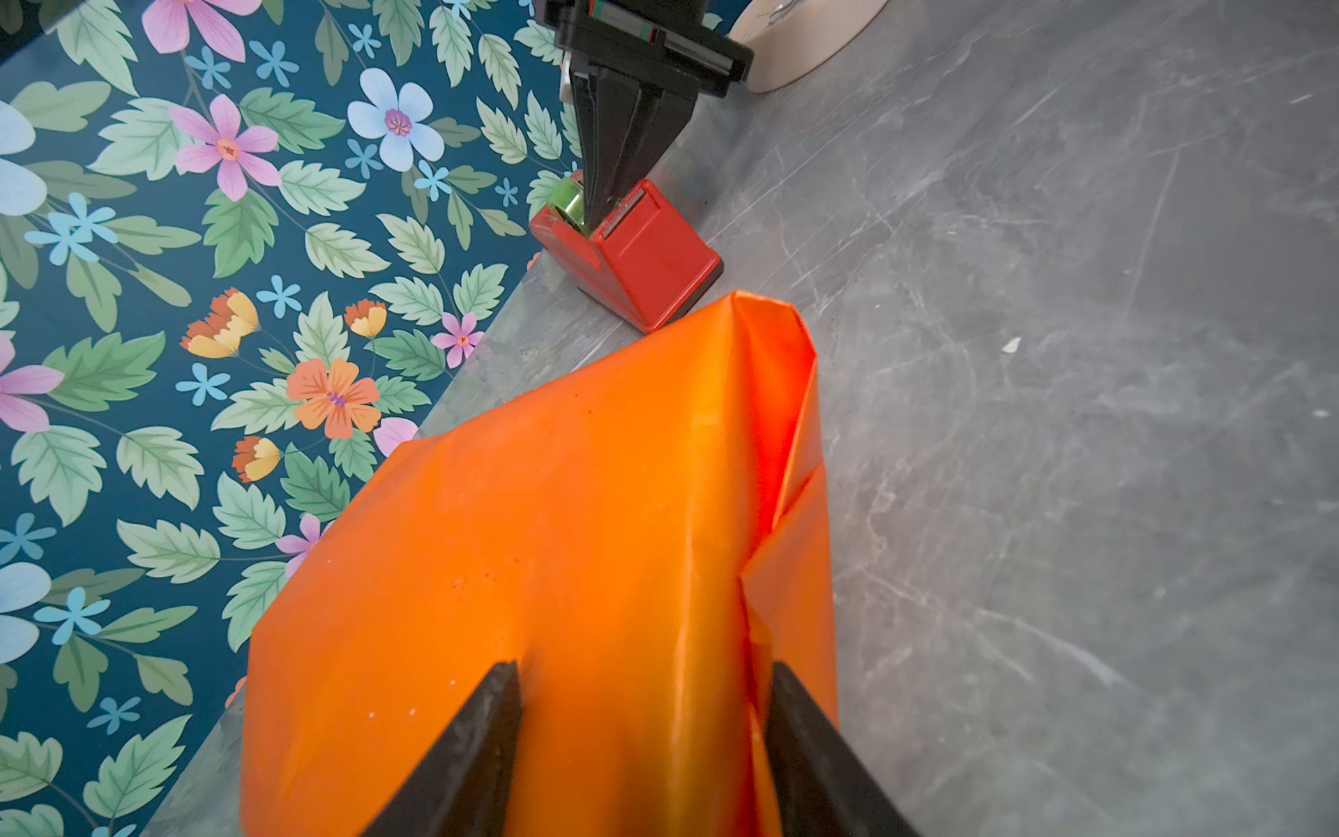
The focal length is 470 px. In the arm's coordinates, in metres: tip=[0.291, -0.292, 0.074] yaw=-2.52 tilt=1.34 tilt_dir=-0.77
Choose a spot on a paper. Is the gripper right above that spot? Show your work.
Paper: at (551, 508)
Spot straight below the gripper: (639, 693)
Error right in the picture ≈ -0.015 m
Error up in the picture ≈ 0.040 m
Picture right, in the arm's axes = (cos(yaw), sin(yaw)) = (cos(-2.52), sin(-2.52)) = (-0.813, -0.582)
Picture up, in the arm's axes = (-sin(yaw), cos(yaw)) = (0.582, -0.813)
Move = error right · picture right + error up · picture up = -0.015 · (-0.813, -0.582) + 0.040 · (0.582, -0.813) = (0.035, -0.024) m
Target = tip + move = (0.291, -0.292) + (0.035, -0.024) = (0.326, -0.316) m
Distance to move = √(0.035² + (-0.024)²) = 0.042 m
Lined up (within 0.02 m)? 0.042 ≥ 0.02, so no
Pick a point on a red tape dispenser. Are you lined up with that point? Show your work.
Red tape dispenser: at (646, 253)
Spot straight below the gripper: (639, 693)
Error right in the picture ≈ -0.004 m
Error up in the picture ≈ 0.216 m
Picture right, in the arm's axes = (cos(yaw), sin(yaw)) = (cos(-2.52), sin(-2.52)) = (-0.813, -0.582)
Picture up, in the arm's axes = (-sin(yaw), cos(yaw)) = (0.582, -0.813)
Move = error right · picture right + error up · picture up = -0.004 · (-0.813, -0.582) + 0.216 · (0.582, -0.813) = (0.129, -0.173) m
Target = tip + move = (0.291, -0.292) + (0.129, -0.173) = (0.420, -0.465) m
Distance to move = √(0.129² + (-0.173)²) = 0.216 m
Lined up (within 0.02 m)? 0.216 ≥ 0.02, so no
